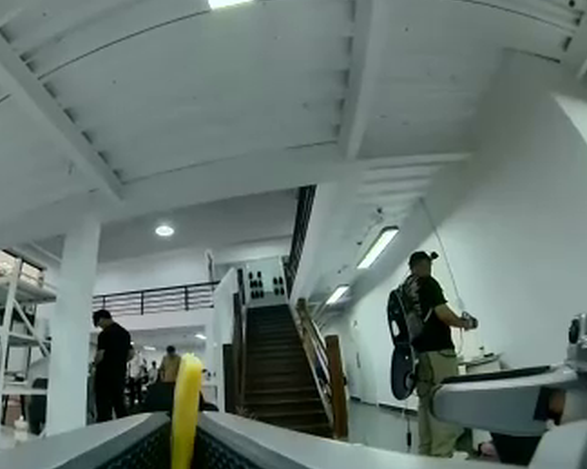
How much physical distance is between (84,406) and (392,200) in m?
3.85

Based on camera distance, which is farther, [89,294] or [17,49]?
[89,294]

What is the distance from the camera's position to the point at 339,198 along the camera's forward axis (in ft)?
9.68

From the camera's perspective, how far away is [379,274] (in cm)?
496.2

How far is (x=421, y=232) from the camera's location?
3.75 m

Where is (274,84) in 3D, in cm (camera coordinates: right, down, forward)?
(-7.3, -101.1, 181.5)

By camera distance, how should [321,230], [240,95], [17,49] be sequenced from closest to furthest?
[17,49] → [240,95] → [321,230]

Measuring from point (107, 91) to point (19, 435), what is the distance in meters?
2.36

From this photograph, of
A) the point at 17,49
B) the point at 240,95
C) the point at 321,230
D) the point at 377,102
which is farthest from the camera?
the point at 321,230

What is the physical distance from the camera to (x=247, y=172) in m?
2.29

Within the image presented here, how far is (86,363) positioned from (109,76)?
2.15 metres

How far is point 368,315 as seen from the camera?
17.717 ft

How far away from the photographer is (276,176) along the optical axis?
2293mm

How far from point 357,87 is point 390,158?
2.607ft

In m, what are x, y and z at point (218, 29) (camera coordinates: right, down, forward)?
(-0.324, -1.173, 1.376)

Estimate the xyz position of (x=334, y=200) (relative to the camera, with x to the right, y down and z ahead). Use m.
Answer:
(0.420, -0.352, 2.984)

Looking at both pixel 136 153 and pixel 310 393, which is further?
pixel 310 393

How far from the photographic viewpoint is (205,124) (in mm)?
1939

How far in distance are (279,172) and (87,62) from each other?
1.60m

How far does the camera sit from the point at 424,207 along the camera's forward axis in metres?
3.61

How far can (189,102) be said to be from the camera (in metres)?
1.74

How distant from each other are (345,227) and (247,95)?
235.3 centimetres
